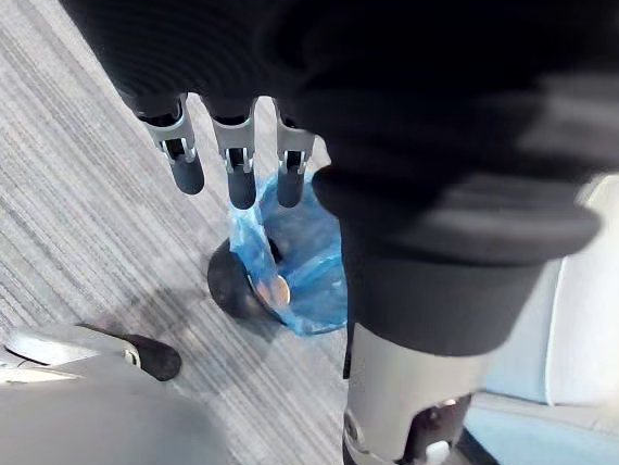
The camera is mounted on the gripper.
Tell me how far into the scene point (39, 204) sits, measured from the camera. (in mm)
491 millimeters.
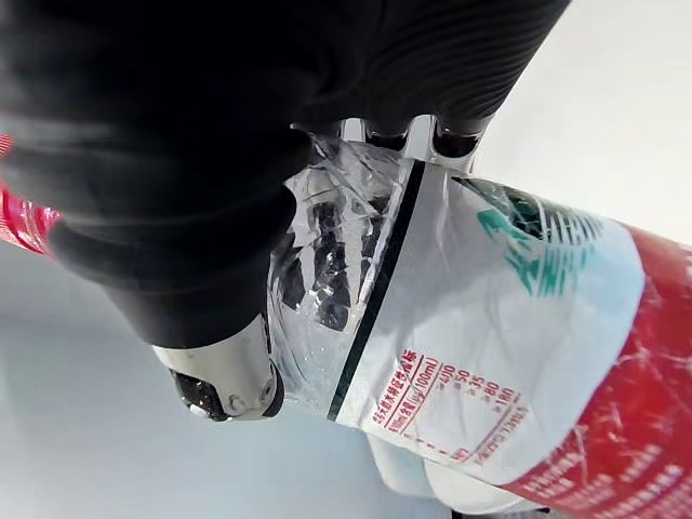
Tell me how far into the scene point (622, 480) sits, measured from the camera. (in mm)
76 millimeters.
